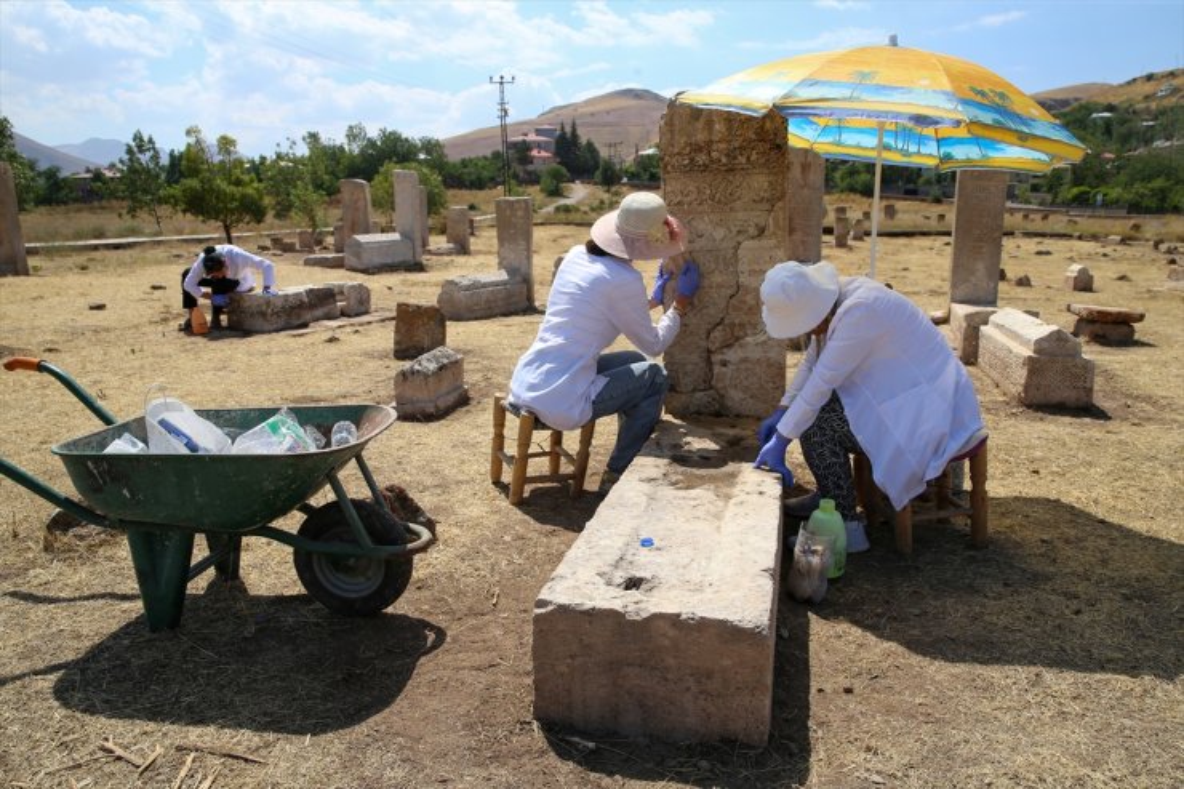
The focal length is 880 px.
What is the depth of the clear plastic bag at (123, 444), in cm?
331.8
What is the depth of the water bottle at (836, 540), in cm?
381.2
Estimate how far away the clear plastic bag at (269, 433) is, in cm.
344.1
